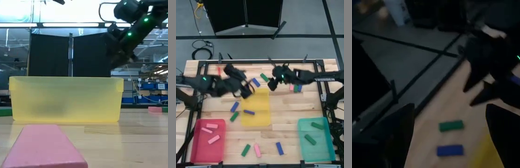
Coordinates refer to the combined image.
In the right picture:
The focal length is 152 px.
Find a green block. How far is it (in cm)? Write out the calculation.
Location: (450, 125)
Opposite edges: (438, 127), (463, 123)
Span in the image = √((463 − 438)² + (127 − 123)²) = 25 px
Actual span ≈ 7.7 cm
Depth = focal length × actual span / span in the image = 152 × 7.7 / 25 = 46.8 cm
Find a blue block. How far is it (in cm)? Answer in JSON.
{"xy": [450, 150], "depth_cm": 41.9}
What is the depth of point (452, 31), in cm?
260.0
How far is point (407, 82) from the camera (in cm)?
204.4
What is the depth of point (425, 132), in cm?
49.1
